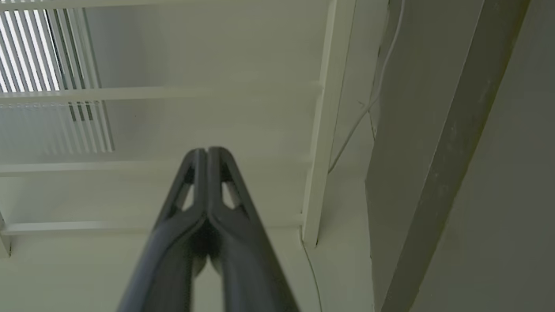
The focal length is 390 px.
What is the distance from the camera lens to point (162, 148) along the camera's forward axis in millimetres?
1080

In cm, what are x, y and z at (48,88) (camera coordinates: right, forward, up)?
(-53.2, 81.2, 15.6)

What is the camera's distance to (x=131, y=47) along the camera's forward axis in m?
0.922

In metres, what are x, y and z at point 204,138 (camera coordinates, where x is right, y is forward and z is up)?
(-0.206, 1.084, 0.049)

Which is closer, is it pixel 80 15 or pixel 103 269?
pixel 80 15

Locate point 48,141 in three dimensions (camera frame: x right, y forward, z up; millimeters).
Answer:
(-630, 969, 35)

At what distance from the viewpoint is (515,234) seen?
0.710m

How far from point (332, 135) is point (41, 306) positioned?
0.866 metres

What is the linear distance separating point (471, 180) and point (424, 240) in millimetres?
185

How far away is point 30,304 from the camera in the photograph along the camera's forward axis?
36.83 inches

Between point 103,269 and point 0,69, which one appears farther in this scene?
point 103,269

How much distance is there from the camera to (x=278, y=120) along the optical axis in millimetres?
1099

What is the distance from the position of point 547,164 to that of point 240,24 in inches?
25.91

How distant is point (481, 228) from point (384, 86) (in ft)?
1.208

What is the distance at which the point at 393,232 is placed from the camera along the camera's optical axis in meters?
0.975

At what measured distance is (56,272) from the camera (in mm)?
968

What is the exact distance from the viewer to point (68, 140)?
97.7 centimetres

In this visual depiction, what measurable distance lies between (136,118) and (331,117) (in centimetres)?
52.6

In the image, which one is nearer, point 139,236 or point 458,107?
point 458,107

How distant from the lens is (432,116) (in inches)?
30.71

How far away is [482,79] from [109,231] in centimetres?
89.9
